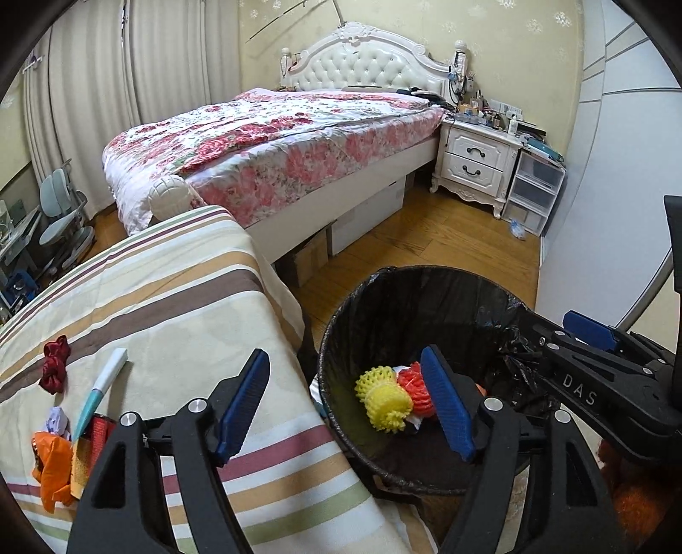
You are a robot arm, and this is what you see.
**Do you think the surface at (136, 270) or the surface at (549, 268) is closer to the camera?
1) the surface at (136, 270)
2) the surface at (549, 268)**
1)

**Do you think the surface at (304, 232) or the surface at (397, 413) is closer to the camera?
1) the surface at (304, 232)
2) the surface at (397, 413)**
2)

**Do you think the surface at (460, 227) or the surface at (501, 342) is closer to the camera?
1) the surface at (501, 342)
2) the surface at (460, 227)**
1)

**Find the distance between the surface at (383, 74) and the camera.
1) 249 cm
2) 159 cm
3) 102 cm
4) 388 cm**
2)

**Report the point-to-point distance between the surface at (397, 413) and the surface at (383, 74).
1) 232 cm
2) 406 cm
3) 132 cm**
1)

